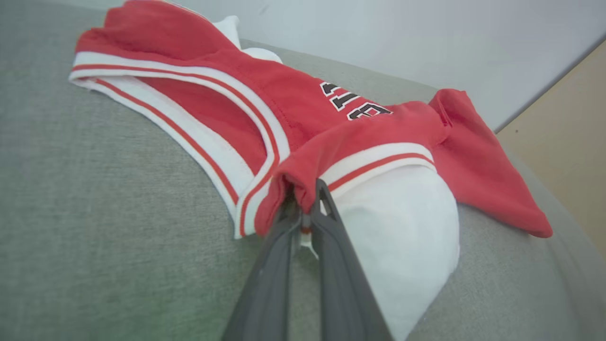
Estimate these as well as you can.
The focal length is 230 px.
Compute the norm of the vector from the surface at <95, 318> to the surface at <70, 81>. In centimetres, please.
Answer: A string stretched from the surface at <95, 318> to the surface at <70, 81> would measure 14 centimetres.
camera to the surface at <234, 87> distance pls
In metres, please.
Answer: The surface at <234, 87> appears at a camera distance of 0.18 metres.
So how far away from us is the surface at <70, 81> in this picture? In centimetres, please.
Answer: The surface at <70, 81> is at a depth of 13 centimetres.
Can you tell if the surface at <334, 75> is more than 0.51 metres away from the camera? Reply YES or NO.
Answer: NO
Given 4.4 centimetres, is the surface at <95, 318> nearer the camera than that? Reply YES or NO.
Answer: NO
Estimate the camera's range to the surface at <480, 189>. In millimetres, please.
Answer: The surface at <480, 189> has a depth from the camera of 245 millimetres.
